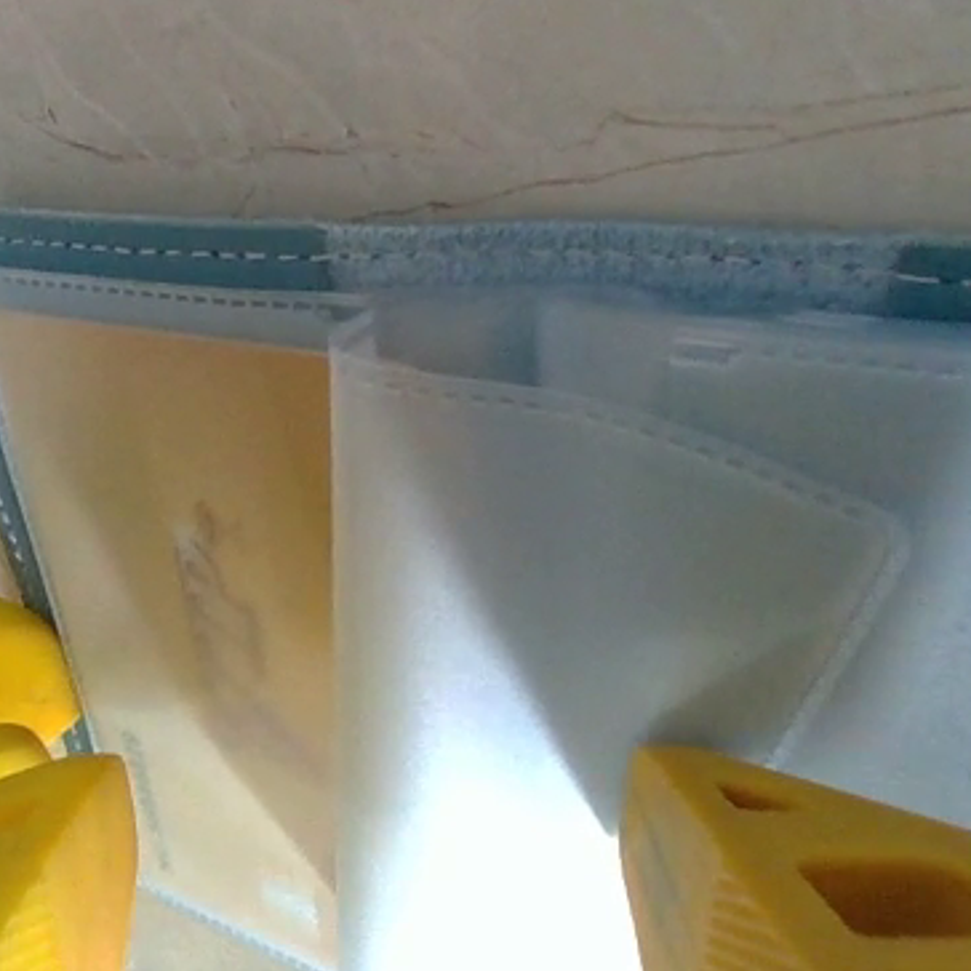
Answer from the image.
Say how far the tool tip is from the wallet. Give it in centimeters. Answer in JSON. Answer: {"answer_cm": 3}
